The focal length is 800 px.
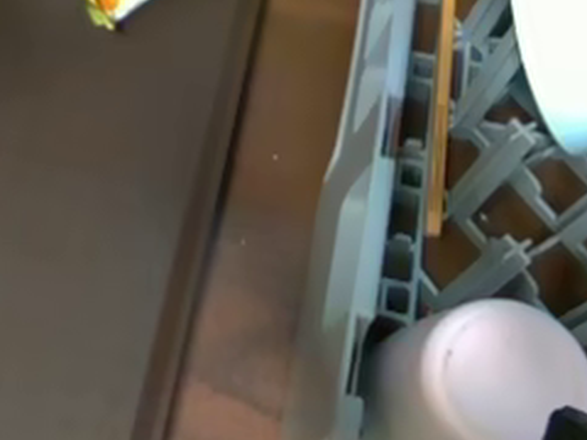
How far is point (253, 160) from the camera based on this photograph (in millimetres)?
421

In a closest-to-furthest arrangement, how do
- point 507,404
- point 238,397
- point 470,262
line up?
point 507,404, point 238,397, point 470,262

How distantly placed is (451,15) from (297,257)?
6.31 inches

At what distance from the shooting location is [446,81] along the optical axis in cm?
43.2

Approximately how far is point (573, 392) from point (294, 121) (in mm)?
199

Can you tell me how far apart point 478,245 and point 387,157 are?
0.349 ft

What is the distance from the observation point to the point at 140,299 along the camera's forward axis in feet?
1.245

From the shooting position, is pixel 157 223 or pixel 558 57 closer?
pixel 558 57

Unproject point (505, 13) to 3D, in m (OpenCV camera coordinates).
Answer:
(0.107, -0.108, 0.439)

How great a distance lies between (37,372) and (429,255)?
0.196 metres

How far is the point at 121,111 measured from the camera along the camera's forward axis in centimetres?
41.8

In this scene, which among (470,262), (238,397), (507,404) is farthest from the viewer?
(470,262)

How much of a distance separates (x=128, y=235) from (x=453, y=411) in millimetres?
180

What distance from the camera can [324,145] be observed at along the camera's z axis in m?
0.432

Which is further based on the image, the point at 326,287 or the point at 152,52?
the point at 152,52

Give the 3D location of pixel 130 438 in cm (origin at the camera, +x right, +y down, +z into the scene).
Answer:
(-7.3, 9.8, 35.3)

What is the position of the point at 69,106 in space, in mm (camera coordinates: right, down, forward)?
(-121, -61, 414)

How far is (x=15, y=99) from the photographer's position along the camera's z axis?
0.410 m

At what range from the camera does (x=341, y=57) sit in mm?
456

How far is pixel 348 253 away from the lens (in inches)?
12.94

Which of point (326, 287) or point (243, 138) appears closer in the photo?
point (326, 287)

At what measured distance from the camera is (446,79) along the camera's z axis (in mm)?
433

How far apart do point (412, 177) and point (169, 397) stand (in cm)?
16.3
